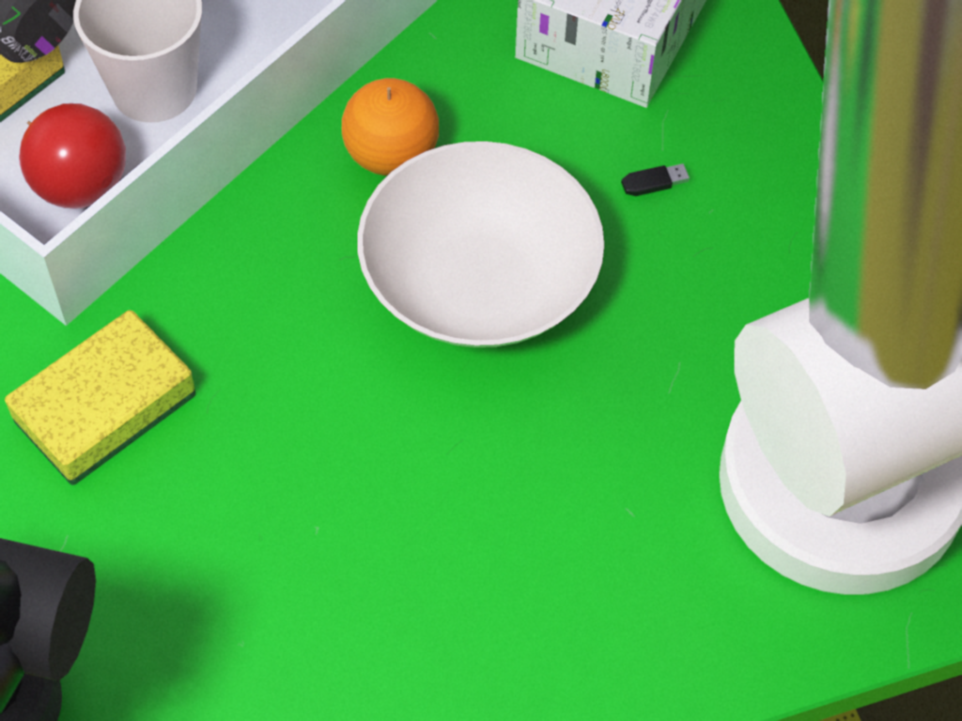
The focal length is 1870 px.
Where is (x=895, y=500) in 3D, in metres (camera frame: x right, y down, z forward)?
(0.229, 0.077, 1.029)

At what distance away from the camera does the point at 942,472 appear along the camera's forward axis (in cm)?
106.2

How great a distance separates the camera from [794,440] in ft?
3.207

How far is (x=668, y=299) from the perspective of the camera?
3.809 ft

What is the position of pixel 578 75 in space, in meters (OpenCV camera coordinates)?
(0.065, -0.190, 1.243)

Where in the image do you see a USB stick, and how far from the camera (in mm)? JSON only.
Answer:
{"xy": [654, 179], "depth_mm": 1200}

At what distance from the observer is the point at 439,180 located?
1.173 metres

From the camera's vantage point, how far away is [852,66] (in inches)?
31.67

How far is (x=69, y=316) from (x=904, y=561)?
516 mm

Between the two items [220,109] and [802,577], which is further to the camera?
[220,109]

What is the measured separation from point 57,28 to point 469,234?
294 mm

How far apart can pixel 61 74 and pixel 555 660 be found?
0.519 metres

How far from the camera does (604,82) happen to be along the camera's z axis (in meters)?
1.236

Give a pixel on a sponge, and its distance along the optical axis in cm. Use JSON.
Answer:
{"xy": [100, 397], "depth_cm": 108.6}

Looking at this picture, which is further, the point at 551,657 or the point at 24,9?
the point at 24,9

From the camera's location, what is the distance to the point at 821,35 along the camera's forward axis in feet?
5.253

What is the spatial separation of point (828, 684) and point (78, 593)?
0.420 meters

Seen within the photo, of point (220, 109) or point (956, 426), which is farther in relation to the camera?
point (220, 109)

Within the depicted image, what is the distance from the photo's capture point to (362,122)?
1165 millimetres
